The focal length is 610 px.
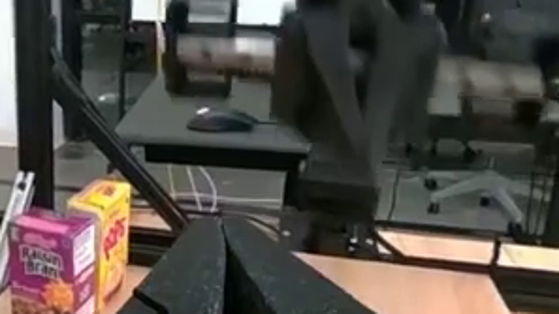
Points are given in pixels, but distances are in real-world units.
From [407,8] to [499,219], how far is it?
3187 millimetres

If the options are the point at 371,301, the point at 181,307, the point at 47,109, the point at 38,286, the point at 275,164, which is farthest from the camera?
the point at 275,164

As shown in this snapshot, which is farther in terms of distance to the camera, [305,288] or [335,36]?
[335,36]

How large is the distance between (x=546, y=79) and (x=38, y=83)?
56.1 centimetres

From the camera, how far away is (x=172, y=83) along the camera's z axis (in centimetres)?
30.7

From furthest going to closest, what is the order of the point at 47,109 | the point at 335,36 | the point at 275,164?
the point at 275,164 → the point at 47,109 → the point at 335,36

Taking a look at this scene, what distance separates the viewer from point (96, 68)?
352.2 centimetres

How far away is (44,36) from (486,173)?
11.161ft

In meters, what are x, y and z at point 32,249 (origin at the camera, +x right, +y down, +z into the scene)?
(-0.234, 0.088, 0.551)

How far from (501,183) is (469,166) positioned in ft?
0.82

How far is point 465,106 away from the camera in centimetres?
31.0

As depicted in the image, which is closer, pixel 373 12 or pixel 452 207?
pixel 373 12

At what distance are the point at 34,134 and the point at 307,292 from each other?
0.70m

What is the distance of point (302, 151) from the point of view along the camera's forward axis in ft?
3.56

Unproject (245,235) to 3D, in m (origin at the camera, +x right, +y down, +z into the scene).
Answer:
(-0.006, 0.012, 0.096)

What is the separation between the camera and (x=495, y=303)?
1.462 ft

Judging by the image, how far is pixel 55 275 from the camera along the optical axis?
552 mm

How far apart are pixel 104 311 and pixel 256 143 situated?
512 mm

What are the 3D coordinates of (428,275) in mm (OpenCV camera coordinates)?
(105, 86, 474)

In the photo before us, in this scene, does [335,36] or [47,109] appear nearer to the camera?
[335,36]

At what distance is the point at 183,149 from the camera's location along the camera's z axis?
1.08m

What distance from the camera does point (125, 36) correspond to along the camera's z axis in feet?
11.24

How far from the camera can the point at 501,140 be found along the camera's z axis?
0.32 meters
